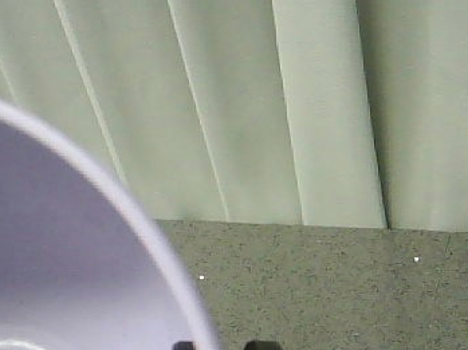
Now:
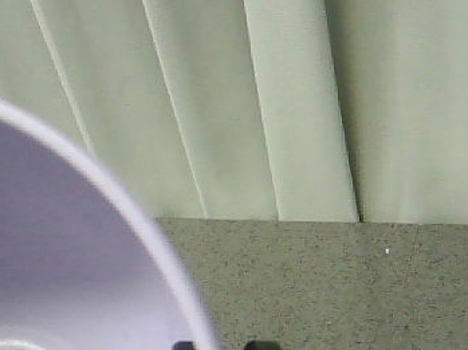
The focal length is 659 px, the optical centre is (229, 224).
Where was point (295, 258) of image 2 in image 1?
[321, 265]
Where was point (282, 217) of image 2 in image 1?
[307, 222]
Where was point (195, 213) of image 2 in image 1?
[217, 217]
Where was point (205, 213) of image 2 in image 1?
[228, 217]
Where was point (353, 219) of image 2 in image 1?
[381, 225]
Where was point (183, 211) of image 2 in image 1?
[204, 214]
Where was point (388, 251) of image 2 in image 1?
[417, 259]
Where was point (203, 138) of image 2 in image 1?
[227, 141]
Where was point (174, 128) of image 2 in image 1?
[198, 129]
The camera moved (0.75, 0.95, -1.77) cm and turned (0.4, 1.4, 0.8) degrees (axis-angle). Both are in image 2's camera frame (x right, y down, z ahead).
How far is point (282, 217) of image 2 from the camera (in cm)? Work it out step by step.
Same point in image 1: (307, 222)
Lens distortion: small
Corrected for the turn = (307, 222) rotated by (-0.4, -1.4, -0.8) degrees = (291, 226)
Parallax in x = 291 - 282 = 9 px, too small to triangulate
Estimated depth ≈ 76.8 cm
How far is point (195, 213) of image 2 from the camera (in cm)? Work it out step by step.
Same point in image 1: (217, 217)
Lens distortion: small
Corrected for the turn = (217, 217) rotated by (-0.4, -1.4, -0.8) degrees = (201, 222)
Parallax in y = 222 - 213 = 9 px, too small to triangulate
Estimated depth ≈ 81.9 cm
